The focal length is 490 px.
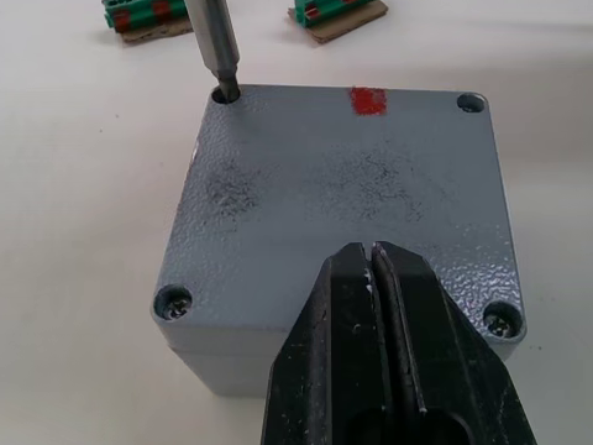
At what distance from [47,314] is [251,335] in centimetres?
8.3

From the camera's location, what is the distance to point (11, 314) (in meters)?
0.14

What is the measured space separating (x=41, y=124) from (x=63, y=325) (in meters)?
0.09

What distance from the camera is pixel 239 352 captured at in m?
0.10

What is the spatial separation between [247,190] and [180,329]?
1.29 inches

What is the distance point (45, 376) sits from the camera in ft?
0.44

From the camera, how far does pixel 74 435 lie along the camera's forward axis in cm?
12.4

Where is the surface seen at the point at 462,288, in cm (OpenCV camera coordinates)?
(3.1, 1.3, 9.1)

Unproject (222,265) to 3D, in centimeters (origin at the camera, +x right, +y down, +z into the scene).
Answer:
(-1.4, 0.8, 9.6)

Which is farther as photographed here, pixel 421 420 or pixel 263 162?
pixel 263 162

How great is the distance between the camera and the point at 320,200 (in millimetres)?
105

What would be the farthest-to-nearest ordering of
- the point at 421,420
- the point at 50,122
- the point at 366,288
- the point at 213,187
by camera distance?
the point at 50,122 > the point at 213,187 > the point at 366,288 > the point at 421,420

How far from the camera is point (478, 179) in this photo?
108mm

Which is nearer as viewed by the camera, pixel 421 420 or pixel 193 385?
pixel 421 420

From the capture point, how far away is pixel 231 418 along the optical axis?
125mm

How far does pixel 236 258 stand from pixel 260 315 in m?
0.01

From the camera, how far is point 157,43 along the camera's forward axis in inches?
8.60
